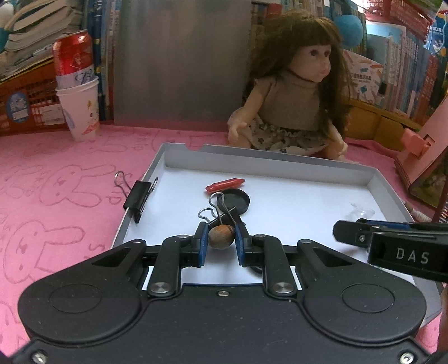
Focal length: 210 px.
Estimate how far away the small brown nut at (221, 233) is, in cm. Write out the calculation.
Physical span ~ 1.9 cm
Opposite edges: (221, 224), (221, 249)
Span in pixels = 249 - 224 = 25 px
Distance = focal length * physical span / span in pixels = 210 * 1.9 / 25 = 16.0 cm
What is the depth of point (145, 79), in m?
0.320
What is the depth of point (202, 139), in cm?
32.3
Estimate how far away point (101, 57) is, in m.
0.274
